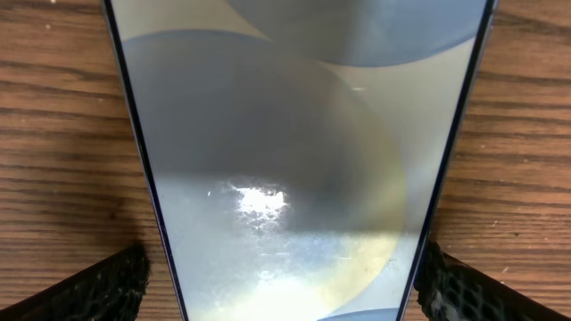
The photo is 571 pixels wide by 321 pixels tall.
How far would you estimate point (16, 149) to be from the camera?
76 millimetres

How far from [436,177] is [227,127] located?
0.06 meters

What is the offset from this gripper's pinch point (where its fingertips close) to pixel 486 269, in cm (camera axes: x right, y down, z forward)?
(7.1, 0.4, 0.5)

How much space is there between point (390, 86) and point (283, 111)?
1.00 inches

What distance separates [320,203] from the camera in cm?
8.1

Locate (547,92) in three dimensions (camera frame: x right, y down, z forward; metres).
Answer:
(0.066, -0.017, 0.072)

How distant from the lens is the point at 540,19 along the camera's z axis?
6.4 cm

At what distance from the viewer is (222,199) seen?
0.263ft

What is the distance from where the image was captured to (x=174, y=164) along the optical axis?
75 millimetres

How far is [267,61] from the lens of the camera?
6.3 cm

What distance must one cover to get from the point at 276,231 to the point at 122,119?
5.1 cm

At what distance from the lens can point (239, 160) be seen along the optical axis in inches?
2.93

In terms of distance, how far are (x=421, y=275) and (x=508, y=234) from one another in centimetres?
3.1

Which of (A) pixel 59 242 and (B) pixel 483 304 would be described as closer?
(B) pixel 483 304

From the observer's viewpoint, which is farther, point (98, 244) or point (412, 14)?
point (98, 244)

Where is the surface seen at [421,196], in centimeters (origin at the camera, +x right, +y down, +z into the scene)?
(3.8, 1.0, 8.2)

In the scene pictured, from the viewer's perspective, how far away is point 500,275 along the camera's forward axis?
0.10 m

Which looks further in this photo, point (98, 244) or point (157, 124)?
point (98, 244)

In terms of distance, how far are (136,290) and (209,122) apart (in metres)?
0.06

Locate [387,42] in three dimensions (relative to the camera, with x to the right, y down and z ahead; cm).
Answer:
(2.2, -2.6, 6.2)

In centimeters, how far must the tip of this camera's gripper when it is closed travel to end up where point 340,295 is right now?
2.3

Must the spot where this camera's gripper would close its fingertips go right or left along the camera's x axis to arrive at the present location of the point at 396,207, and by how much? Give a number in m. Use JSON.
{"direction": "right", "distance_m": 0.033}

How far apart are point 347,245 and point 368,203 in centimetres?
1.6

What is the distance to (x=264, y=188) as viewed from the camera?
0.08 meters

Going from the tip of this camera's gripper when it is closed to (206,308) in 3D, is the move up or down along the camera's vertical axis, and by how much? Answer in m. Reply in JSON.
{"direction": "down", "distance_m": 0.019}
